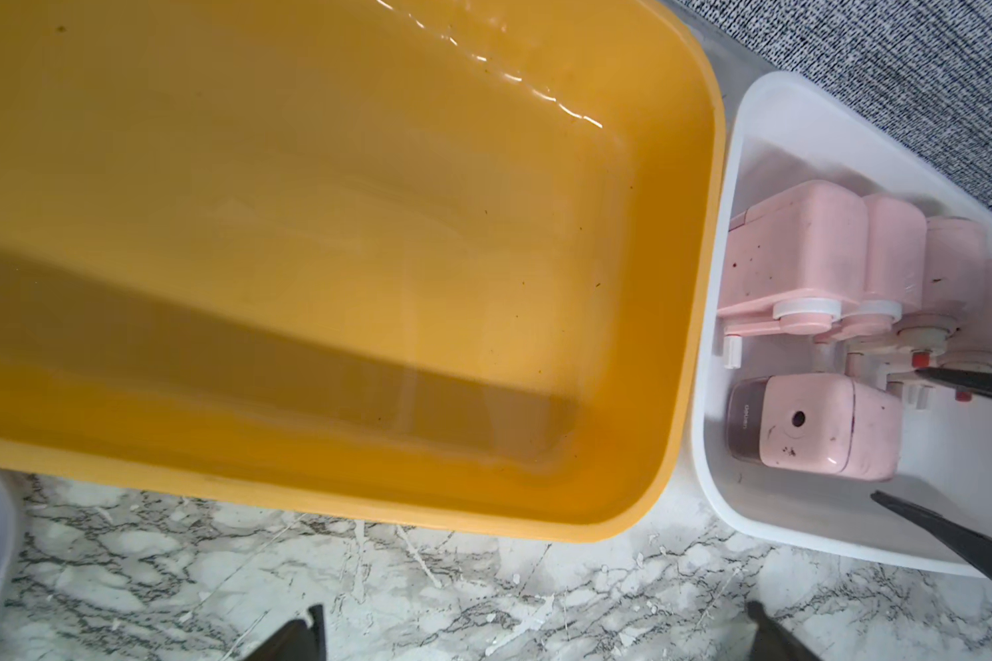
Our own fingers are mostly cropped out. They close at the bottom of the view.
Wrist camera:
### What forward distance along the gripper's axis separates the fingertips from the yellow tray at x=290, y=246? No need to be exact.
approximately 16 centimeters

### Is the yellow tray left or right of the gripper, and by how much? No need to be exact.
left 11 centimeters

### Point the gripper at the yellow tray: going by the camera picture, up or down?
up

